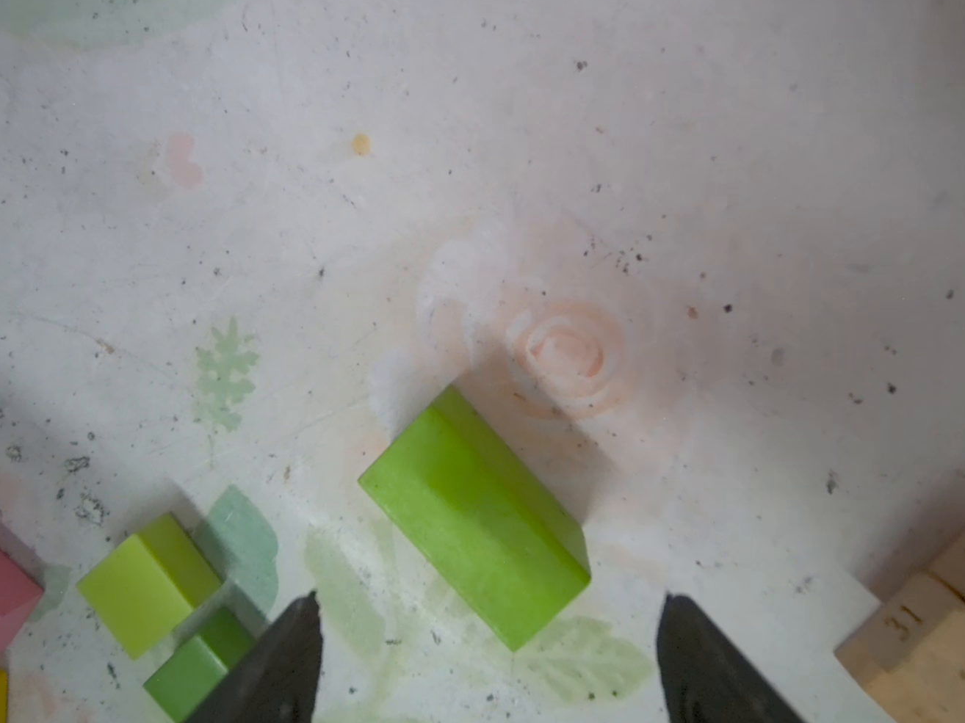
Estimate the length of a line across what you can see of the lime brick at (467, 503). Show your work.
True span ≈ 5.9 cm
Edge pixels: (403, 432), (563, 609)
Apparent span = sqrt((563 - 403)^2 + (609 - 432)^2) = 239 px
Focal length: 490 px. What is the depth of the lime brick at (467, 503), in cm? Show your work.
Depth = focal length * true span / apparent span = 490 * 5.9 / 239 = 12.1 cm
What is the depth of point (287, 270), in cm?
15.8
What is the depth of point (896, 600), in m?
0.13
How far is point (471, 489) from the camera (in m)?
0.13
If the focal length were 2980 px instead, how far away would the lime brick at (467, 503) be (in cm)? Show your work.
Depth = focal length * true span / apparent span = 2980 * 5.9 / 239 = 73.6 cm
